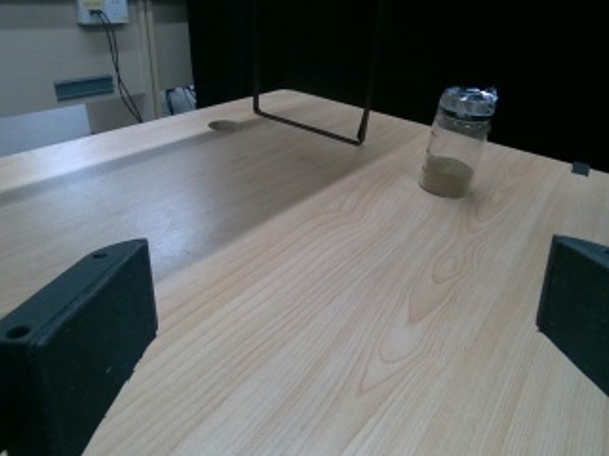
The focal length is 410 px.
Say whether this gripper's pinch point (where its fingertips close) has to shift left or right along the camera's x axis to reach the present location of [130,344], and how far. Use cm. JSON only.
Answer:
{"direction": "left", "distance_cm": 4.3}

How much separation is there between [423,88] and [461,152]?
33.62 inches

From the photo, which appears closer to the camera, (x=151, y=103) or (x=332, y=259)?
(x=332, y=259)

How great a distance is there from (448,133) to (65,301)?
0.50m

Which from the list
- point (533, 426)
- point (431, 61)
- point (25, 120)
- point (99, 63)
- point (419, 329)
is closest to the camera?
point (533, 426)

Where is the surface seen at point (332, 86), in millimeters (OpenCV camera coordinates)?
(97, -500, 1461)

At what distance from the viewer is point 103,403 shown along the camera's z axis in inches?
2.80

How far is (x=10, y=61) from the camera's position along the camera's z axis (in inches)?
53.33

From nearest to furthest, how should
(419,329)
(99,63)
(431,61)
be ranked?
(419,329) → (431,61) → (99,63)

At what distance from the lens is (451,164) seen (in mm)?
511

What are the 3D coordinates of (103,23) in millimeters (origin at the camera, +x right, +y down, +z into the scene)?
(-727, -742, 1491)

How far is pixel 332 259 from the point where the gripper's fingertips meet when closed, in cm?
28.7

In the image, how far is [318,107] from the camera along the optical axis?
0.86 m

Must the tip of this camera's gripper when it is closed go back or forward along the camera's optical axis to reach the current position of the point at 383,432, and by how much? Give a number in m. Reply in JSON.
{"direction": "forward", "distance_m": 0.134}

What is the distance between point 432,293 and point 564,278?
288mm

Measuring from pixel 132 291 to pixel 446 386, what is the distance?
257 mm

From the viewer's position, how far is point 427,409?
0.865 feet

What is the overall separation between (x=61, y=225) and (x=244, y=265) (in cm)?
19.6

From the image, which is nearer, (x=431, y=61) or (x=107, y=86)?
(x=431, y=61)

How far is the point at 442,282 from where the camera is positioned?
1.249ft

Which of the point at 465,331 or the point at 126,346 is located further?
the point at 465,331

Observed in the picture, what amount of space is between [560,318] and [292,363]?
0.22 metres

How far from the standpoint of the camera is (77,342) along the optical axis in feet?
0.21

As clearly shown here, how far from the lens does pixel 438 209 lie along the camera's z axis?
0.50 m

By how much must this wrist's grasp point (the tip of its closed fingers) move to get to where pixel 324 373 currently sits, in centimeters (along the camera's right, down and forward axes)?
(0.4, 9.1, 16.8)

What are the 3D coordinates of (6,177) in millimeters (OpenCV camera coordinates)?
(-356, -60, 491)

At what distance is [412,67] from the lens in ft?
4.16
